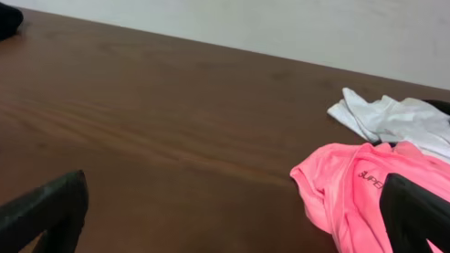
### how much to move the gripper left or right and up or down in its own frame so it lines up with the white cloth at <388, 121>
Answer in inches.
8.5 to the right, 5.7 down

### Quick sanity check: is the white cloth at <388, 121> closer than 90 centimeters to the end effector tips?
yep

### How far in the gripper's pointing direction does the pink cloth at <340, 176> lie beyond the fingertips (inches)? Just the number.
6.2

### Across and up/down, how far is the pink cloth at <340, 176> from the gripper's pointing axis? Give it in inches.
4.0 to the right, 5.1 down

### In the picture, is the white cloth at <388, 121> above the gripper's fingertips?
yep

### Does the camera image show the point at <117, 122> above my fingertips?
yep

